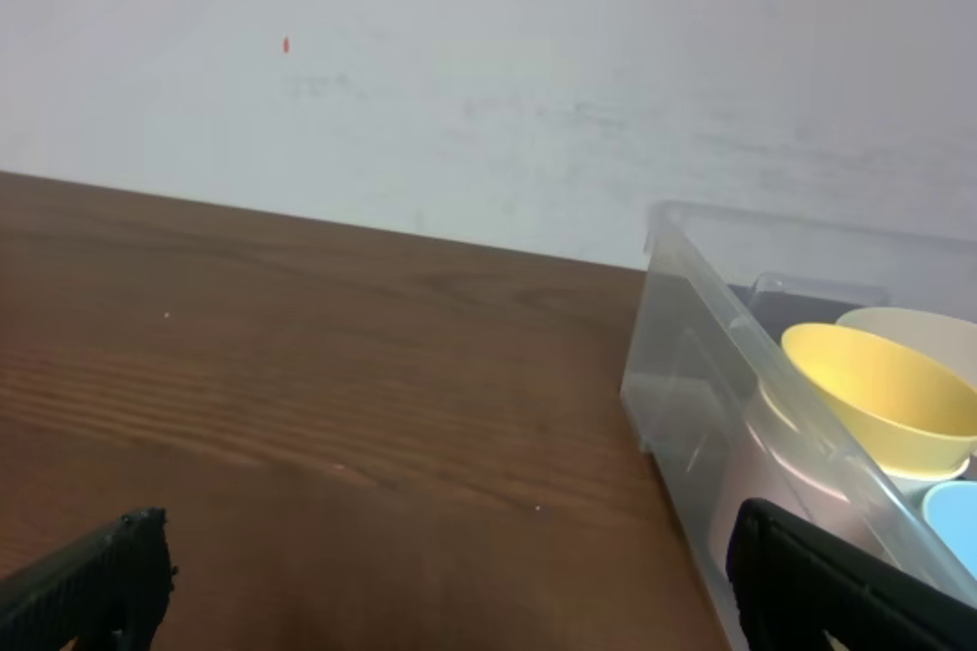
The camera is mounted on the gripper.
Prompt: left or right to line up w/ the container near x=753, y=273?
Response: right

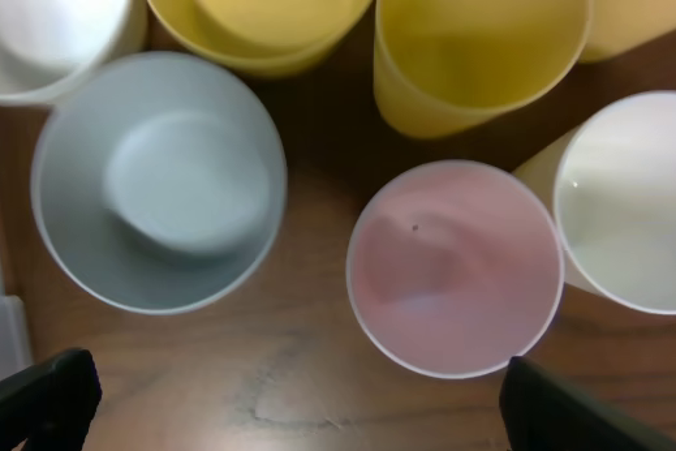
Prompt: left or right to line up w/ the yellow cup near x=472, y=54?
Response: right

